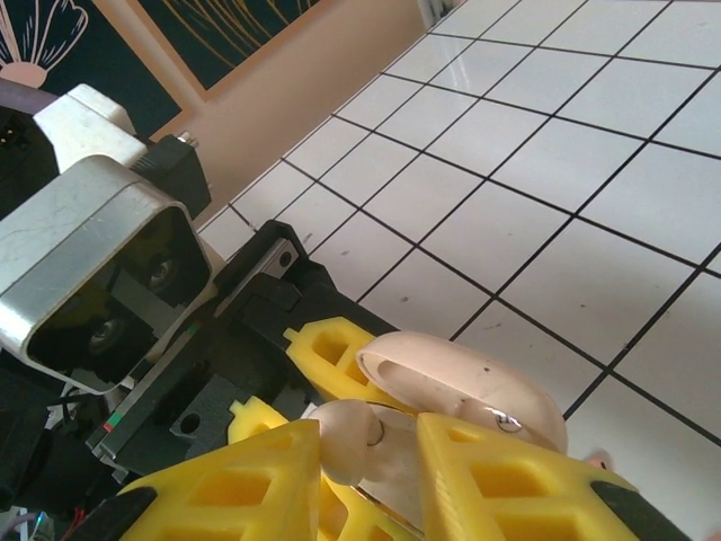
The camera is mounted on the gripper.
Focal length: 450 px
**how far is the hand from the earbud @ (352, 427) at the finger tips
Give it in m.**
0.005 meters.

